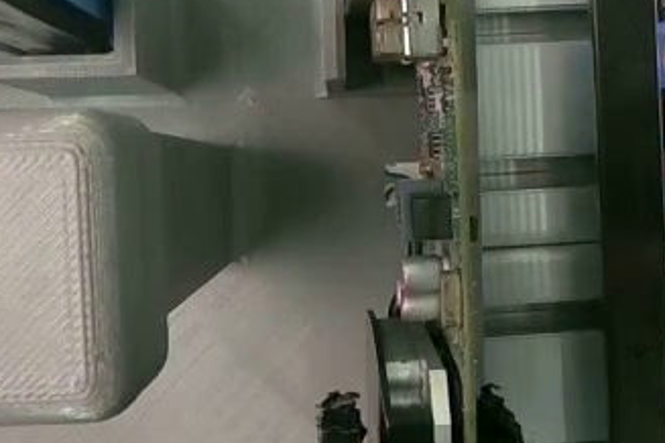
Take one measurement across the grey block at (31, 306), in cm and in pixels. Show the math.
Real size ≈ 2.8 cm
Edge pixels: (21, 110), (38, 424)
Size in the image = √((38 − 21)² + (424 − 110)²) = 314 px
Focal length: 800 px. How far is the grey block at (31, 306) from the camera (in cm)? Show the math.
Distance = focal length × real size / size in the image = 800 × 2.8 / 314 = 7.1 cm
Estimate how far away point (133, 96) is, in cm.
20.6
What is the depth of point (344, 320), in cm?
21.3
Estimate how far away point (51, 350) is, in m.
0.07
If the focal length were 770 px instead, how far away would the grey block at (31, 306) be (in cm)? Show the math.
Distance = focal length × real size / size in the image = 770 × 2.8 / 314 = 6.9 cm
